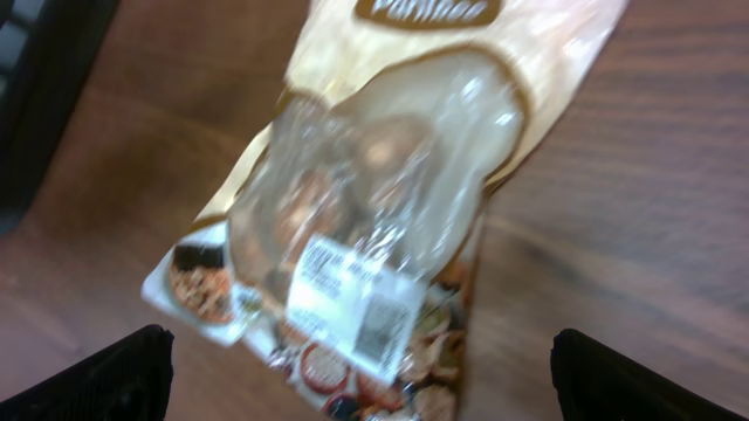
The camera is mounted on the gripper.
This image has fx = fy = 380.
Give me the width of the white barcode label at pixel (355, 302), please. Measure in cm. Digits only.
5.0
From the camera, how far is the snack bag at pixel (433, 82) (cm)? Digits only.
15.7
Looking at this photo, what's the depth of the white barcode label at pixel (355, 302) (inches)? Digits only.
5.4
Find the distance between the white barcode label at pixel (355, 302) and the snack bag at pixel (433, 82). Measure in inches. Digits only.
3.7
